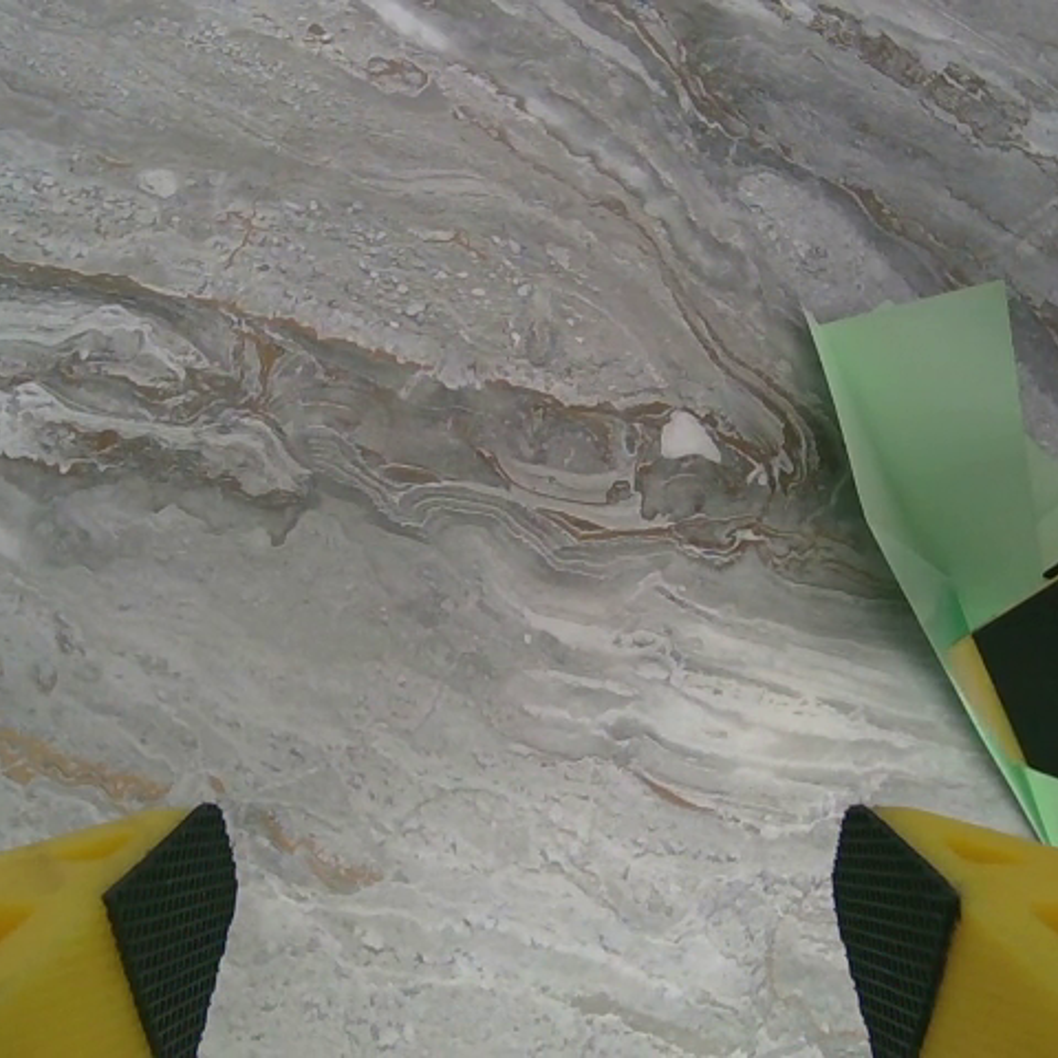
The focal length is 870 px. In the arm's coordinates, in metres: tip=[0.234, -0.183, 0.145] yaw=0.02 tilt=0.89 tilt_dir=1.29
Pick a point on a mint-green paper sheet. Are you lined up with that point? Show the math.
Mint-green paper sheet: at (968, 508)
Where the gripper would land, going straight down: (352, 870)
Offset right in the image ≈ 0.195 m
Offset up in the image ≈ 0.114 m
Image right, in the arm's axes = (cos(yaw), sin(yaw)) = (cos(0.02), sin(0.02)) = (1.000, 0.020)
Image up, in the arm's axes = (-sin(yaw), cos(yaw)) = (-0.020, 1.000)
Move = offset right × image right + offset up × image up = 0.195 × (1.000, 0.020) + 0.114 × (-0.020, 1.000) = (0.193, 0.118) m
Target = tip + move = (0.234, -0.183) + (0.193, 0.118) = (0.427, -0.065) m
Length of the move = √(0.193² + 0.118²) = 0.226 m
Lined up (within 0.02 m)? 0.226 ≥ 0.02, so no
